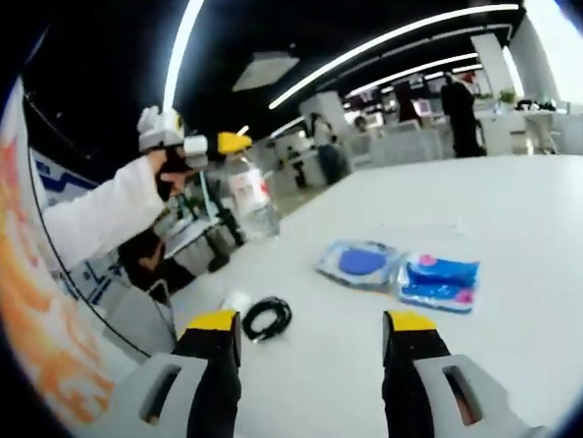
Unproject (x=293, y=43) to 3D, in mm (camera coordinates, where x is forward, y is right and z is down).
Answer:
(2502, -26, -2862)

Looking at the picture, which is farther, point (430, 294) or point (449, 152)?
point (449, 152)

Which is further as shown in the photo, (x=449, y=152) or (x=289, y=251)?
(x=449, y=152)

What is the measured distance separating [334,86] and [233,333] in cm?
529.4

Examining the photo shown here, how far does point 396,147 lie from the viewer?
1020 mm

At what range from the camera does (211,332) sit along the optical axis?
80mm

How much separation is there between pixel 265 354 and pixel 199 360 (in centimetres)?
29.6

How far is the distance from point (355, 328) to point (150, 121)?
17.72 inches

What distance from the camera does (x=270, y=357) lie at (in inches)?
11.23

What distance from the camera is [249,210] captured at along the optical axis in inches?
11.65

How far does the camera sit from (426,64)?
331.0 cm

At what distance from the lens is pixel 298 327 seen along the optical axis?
0.329 m

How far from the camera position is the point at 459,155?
1.859 metres

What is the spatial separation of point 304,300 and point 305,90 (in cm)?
507.4

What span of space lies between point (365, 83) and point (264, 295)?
526.5 centimetres

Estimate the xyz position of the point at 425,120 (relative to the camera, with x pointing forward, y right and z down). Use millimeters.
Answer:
(2175, 1803, -1366)

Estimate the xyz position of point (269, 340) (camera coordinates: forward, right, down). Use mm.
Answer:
(325, -43, 216)

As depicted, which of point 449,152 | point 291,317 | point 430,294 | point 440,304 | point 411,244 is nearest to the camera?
point 440,304

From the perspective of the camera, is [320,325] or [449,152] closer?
[320,325]

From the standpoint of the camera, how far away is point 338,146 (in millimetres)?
3494

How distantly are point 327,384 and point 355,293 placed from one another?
179mm

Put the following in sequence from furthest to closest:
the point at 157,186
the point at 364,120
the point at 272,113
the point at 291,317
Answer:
the point at 272,113 > the point at 364,120 > the point at 291,317 > the point at 157,186

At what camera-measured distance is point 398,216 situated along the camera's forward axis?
0.517m
